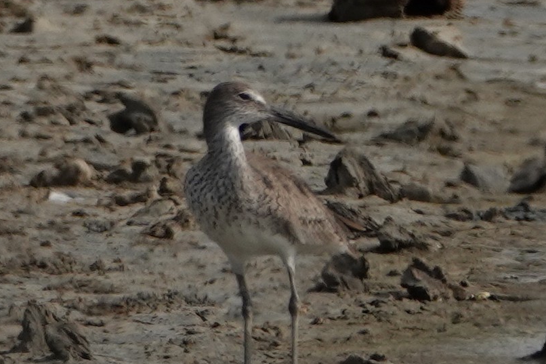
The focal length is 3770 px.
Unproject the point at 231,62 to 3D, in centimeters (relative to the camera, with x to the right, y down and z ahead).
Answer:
(-27, -77, 2441)

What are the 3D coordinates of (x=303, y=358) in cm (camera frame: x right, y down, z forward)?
(12, 72, 1543)

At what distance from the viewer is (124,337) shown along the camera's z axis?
15.5m

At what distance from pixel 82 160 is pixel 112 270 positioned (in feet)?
8.47

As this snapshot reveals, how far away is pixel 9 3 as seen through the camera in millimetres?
25845

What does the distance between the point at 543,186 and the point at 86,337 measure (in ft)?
18.2

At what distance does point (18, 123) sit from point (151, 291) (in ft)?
15.0

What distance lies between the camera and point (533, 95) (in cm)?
2428

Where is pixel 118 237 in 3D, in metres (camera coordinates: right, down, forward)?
(-0.74, 0.27, 18.09)

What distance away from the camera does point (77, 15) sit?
84.6 feet

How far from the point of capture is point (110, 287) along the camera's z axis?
16.8 metres

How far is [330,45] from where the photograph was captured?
82.5 ft

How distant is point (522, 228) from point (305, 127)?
10.0ft

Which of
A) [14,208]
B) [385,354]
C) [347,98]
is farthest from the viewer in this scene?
[347,98]

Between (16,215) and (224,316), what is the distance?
8.12 ft

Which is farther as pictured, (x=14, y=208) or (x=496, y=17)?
(x=496, y=17)

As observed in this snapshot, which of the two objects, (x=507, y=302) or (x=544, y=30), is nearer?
(x=507, y=302)

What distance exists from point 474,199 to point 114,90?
3.51m

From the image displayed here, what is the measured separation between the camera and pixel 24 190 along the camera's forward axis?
19219 mm

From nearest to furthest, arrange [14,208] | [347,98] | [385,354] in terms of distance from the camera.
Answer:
1. [385,354]
2. [14,208]
3. [347,98]

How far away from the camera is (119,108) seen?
2213cm

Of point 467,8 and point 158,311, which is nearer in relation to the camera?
point 158,311

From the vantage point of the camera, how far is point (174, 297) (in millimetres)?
16609
